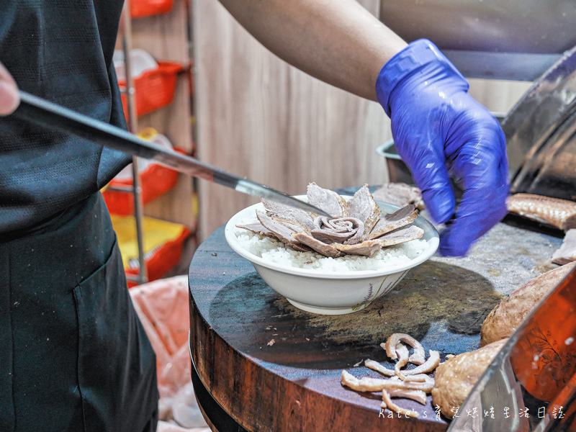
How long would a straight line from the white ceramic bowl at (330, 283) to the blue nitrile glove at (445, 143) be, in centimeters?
23.5 centimeters
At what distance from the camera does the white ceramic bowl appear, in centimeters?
60.6 centimeters
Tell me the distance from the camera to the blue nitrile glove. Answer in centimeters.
75.9 centimeters
